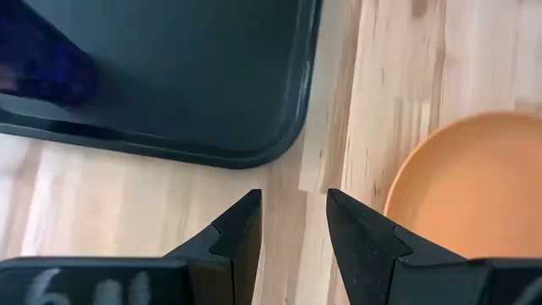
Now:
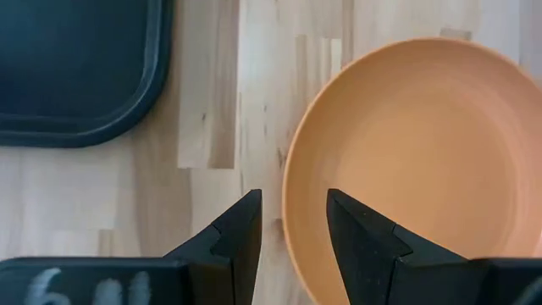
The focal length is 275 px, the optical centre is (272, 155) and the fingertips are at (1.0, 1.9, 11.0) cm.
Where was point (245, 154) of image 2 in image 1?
[349, 185]
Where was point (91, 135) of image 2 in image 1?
[244, 161]
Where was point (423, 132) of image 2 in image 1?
[495, 184]
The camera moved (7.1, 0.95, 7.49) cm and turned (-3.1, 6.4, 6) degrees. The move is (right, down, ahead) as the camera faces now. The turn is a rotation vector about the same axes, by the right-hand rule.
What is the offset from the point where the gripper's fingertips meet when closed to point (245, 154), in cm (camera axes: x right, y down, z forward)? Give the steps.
Same point in image 1: (349, 185)
Lens distortion: small
With the camera's turn undone = (349, 185) rotated by (3.1, -6.4, -6) degrees = (318, 163)
Disparity in x = 318 − 245 = 73 px
Pixels from centre = 318 − 272 = 46 px
Depth = (focal length × move right − pixels from centre × move ahead) / disparity = (275 × 7.1 − 46 × 7.49) / 73 = (1952.5 − 344.54) / 73 = 1607.96 / 73 = 22.0 cm
Right of the camera = (x − centre x) × depth / focal length = (245 − 272) × 22.0 / 275 = -2.2 cm
Down from the camera = (y − centre y) × depth / focal length = (154 − 155) × 22.0 / 275 = -0.1 cm
From the fingertips = (right, down, depth) − fingertips = (-2.2, -0.1, 22.0) − (1.0, 1.9, 11.0) = (-3.2, -2.0, 11.0) cm
If I closed now, would that point be between the fingertips? no
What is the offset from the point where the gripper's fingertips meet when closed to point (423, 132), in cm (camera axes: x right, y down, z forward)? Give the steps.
Same point in image 1: (495, 184)
Lens distortion: small, but there's too little parallax to triangulate reliably
Depth by eye ≈ 24.1 cm
Right of the camera = (x − centre x) × depth / focal length = (423 − 272) × 24.1 / 275 = 13.2 cm
Down from the camera = (y − centre y) × depth / focal length = (132 − 155) × 24.1 / 275 = -2.0 cm
From the fingertips = (right, down, depth) − fingertips = (13.2, -2.0, 24.1) − (1.0, 1.9, 11.0) = (12.2, -3.9, 13.1) cm
If I closed now, would that point be between the fingertips? no
